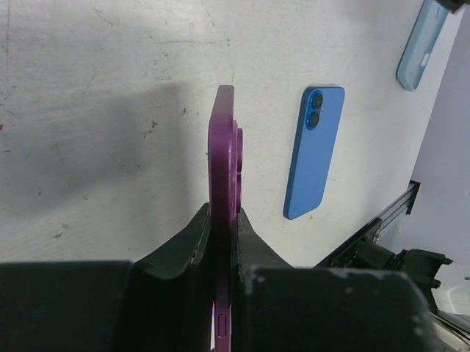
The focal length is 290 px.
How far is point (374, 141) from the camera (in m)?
0.433
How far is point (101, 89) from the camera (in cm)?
15.3
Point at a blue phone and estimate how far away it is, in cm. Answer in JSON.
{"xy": [322, 102], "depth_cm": 28.2}
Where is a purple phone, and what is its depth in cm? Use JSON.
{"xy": [225, 136], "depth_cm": 10.0}
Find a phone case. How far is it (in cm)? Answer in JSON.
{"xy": [433, 15], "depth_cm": 40.2}
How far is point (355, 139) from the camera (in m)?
0.386
